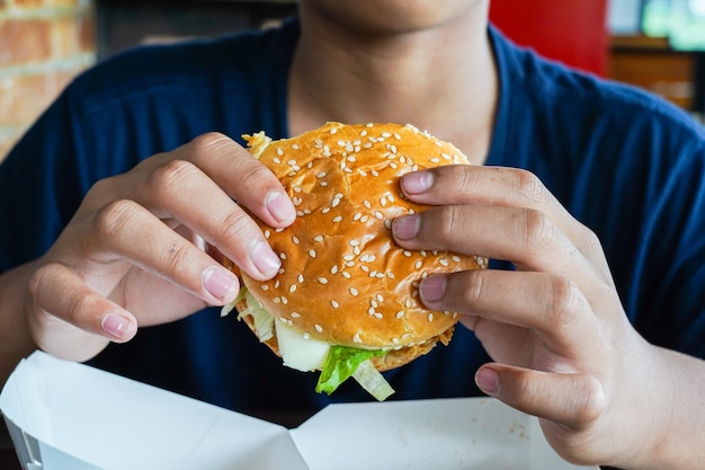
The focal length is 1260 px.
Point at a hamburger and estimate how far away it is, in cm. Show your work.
Location: (349, 255)
Endpoints: (331, 392), (354, 126)
Size in the image = √((354 - 331)² + (392 - 126)²) = 267 px
Real size ≈ 11.5 cm
Depth = focal length × real size / size in the image = 1260 × 11.5 / 267 = 54.3 cm
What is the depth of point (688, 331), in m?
0.69
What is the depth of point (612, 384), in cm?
53.9
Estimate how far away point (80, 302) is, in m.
0.57
